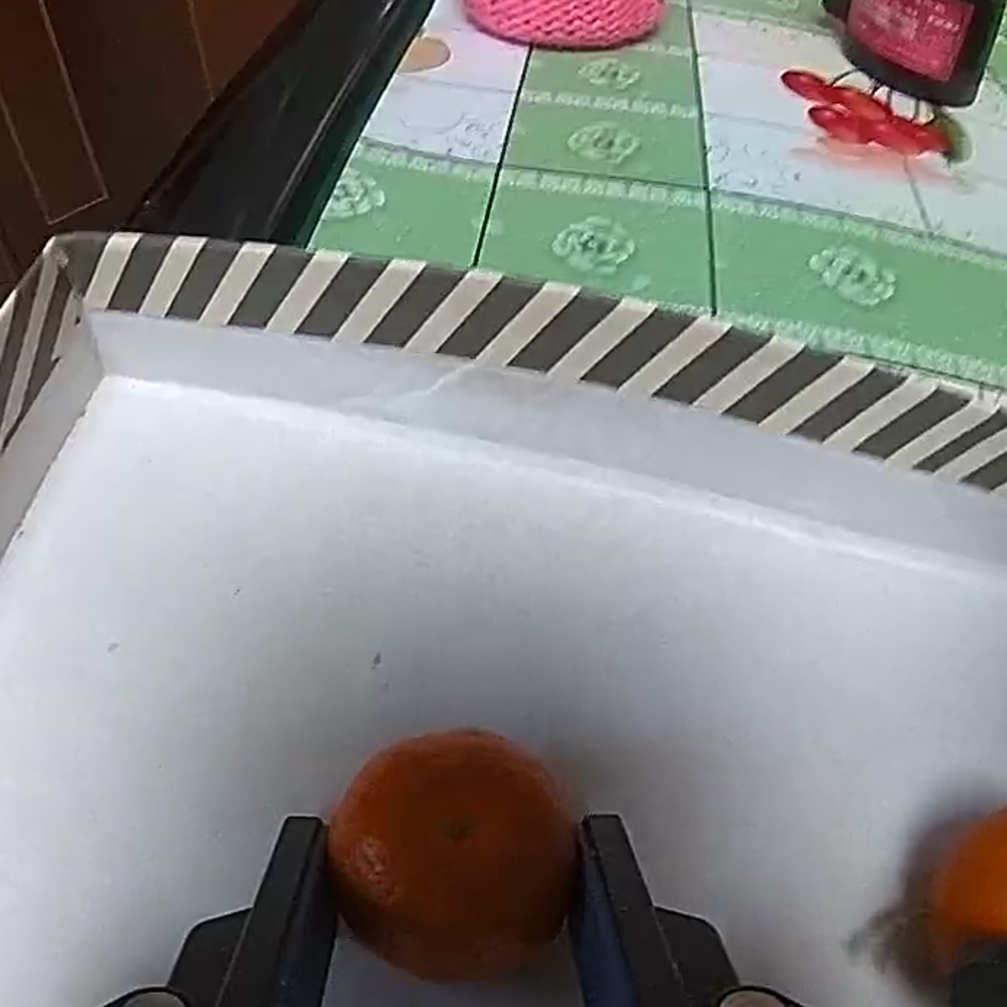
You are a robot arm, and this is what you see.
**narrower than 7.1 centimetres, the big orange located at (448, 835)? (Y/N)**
Y

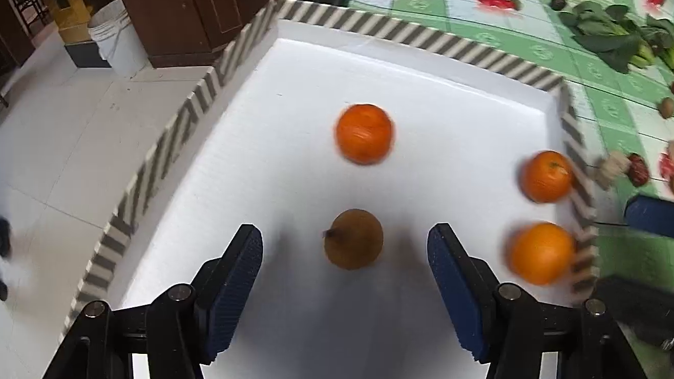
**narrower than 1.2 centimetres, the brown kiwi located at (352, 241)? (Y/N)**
N

